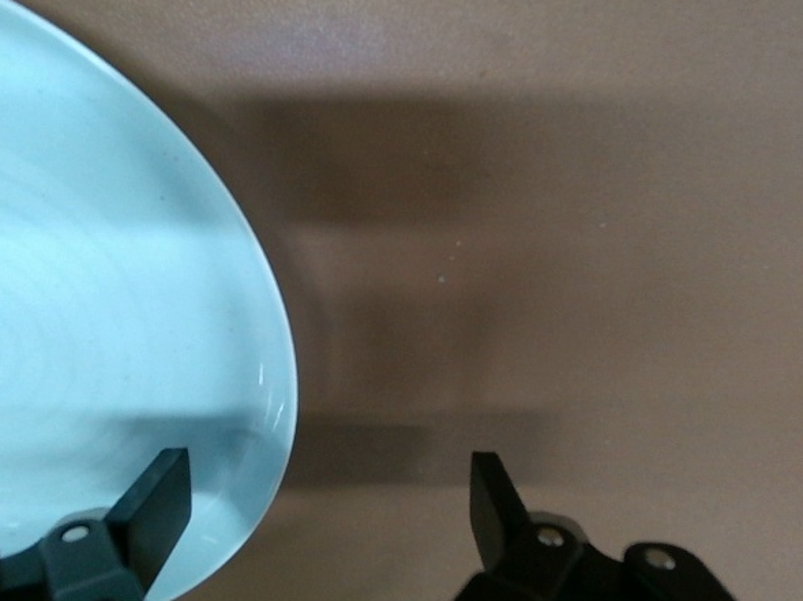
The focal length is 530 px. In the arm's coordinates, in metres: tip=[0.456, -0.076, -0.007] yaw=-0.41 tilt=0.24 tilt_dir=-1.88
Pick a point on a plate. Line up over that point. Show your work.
Plate: pixel (111, 330)
Spot straight below the gripper: (336, 455)
Offset right in the image ≈ -0.061 m
Offset up in the image ≈ 0.049 m
Image right, in the arm's axes = (cos(yaw), sin(yaw)) = (cos(-0.41), sin(-0.41)) = (0.917, -0.399)
Image up, in the arm's axes = (-sin(yaw), cos(yaw)) = (0.399, 0.917)
Move = offset right · image right + offset up · image up = -0.061 · (0.917, -0.399) + 0.049 · (0.399, 0.917) = (-0.036, 0.069) m
Goal = tip + move = (0.456, -0.076) + (-0.036, 0.069) = (0.420, -0.007) m
Length of the move = √((-0.036)² + 0.069²) = 0.078 m
Lined up before moving (within 0.02 m)? 0.078 ≥ 0.02, so no
